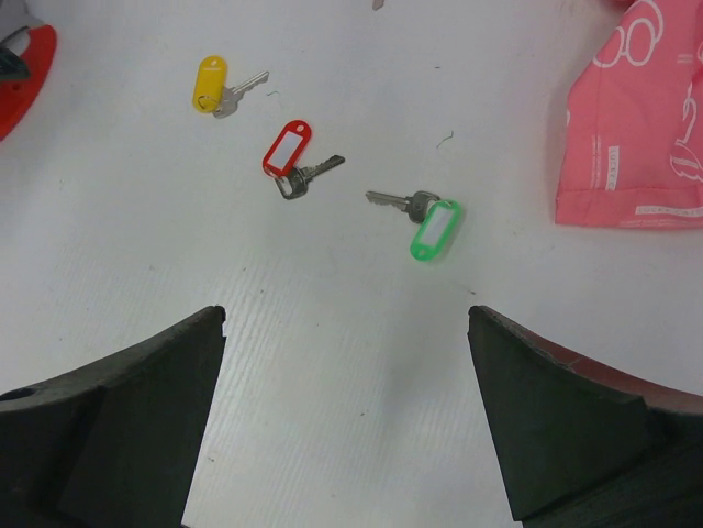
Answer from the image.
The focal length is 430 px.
Operator: If the green-tagged key at pixel x=435, y=233 is struck on the side facing toward the yellow tag at pixel x=211, y=79, which way does it get knocked from the camera's view, right or left?
Robot: Right.
Operator: If a wiper moved leftward across the whole photo, which would it pass later, the green-tagged key at pixel x=435, y=233 or the yellow tag at pixel x=211, y=79?
Robot: The yellow tag.
